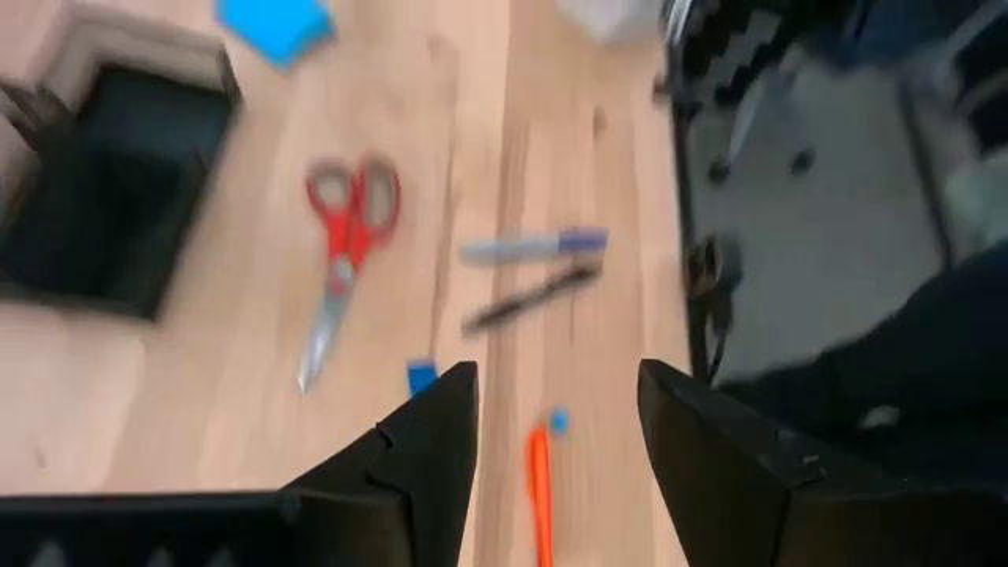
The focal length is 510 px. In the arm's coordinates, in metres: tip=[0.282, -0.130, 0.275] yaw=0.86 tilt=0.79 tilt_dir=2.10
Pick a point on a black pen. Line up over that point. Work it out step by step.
Black pen: at (583, 273)
Going straight down, the gripper lands at: (400, 458)
Offset right in the picture ~ 0.147 m
Offset up in the picture ~ 0.158 m
Picture right, in the arm's axes = (cos(yaw), sin(yaw)) = (cos(0.86), sin(0.86)) = (0.652, 0.758)
Picture up, in the arm's axes = (-sin(yaw), cos(yaw)) = (-0.758, 0.652)
Move = offset right * picture right + offset up * picture up = 0.147 * (0.652, 0.758) + 0.158 * (-0.758, 0.652) = (-0.024, 0.214) m
Target = tip + move = (0.282, -0.130) + (-0.024, 0.214) = (0.258, 0.084) m
Length of the move = sqrt((-0.024)**2 + 0.214**2) = 0.215 m
Lined up before the move (within 0.02 m)? 0.215 >= 0.02, so no
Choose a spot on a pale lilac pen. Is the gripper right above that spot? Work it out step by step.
Pale lilac pen: at (578, 241)
Going straight down, the gripper lands at: (400, 458)
Offset right in the picture ~ 0.141 m
Offset up in the picture ~ 0.186 m
Picture right, in the arm's axes = (cos(yaw), sin(yaw)) = (cos(0.86), sin(0.86)) = (0.652, 0.758)
Picture up, in the arm's axes = (-sin(yaw), cos(yaw)) = (-0.758, 0.652)
Move = offset right * picture right + offset up * picture up = 0.141 * (0.652, 0.758) + 0.186 * (-0.758, 0.652) = (-0.049, 0.228) m
Target = tip + move = (0.282, -0.130) + (-0.049, 0.228) = (0.233, 0.098) m
Length of the move = sqrt((-0.049)**2 + 0.228**2) = 0.233 m
Lined up (within 0.02 m)? 0.233 >= 0.02, so no
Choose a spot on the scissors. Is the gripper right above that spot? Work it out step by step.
Scissors: at (355, 196)
Going straight down, the gripper lands at: (400, 458)
Offset right in the picture ~ -0.052 m
Offset up in the picture ~ 0.200 m
Picture right, in the arm's axes = (cos(yaw), sin(yaw)) = (cos(0.86), sin(0.86)) = (0.652, 0.758)
Picture up, in the arm's axes = (-sin(yaw), cos(yaw)) = (-0.758, 0.652)
Move = offset right * picture right + offset up * picture up = -0.052 * (0.652, 0.758) + 0.200 * (-0.758, 0.652) = (-0.186, 0.091) m
Target = tip + move = (0.282, -0.130) + (-0.186, 0.091) = (0.096, -0.039) m
Length of the move = sqrt((-0.186)**2 + 0.091**2) = 0.207 m
Lined up (within 0.02 m)? 0.207 >= 0.02, so no
